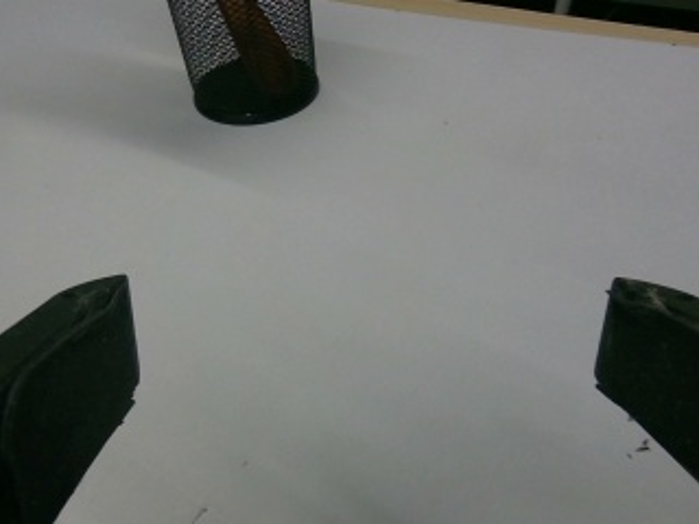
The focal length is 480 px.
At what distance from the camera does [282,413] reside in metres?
0.158

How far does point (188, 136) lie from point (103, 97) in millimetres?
91

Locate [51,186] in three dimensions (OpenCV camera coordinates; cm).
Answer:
(-16.3, -4.1, 24.8)

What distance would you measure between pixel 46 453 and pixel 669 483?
0.528 ft

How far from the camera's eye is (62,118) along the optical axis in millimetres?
298

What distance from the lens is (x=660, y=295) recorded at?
80mm

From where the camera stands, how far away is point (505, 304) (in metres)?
0.187

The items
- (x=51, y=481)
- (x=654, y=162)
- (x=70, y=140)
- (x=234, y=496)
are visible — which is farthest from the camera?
(x=70, y=140)

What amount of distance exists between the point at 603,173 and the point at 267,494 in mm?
214

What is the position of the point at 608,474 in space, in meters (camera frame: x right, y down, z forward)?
(0.076, 0.063, 0.144)

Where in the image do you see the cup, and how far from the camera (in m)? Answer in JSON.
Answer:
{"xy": [243, 49], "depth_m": 0.254}

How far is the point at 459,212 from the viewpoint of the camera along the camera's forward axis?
22.5 centimetres

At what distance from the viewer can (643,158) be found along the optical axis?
249 millimetres

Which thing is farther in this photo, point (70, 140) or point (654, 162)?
point (70, 140)

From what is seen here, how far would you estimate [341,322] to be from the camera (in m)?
0.184

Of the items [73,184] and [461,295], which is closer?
[461,295]

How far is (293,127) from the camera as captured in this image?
0.281 meters

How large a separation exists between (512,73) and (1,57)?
0.395 metres
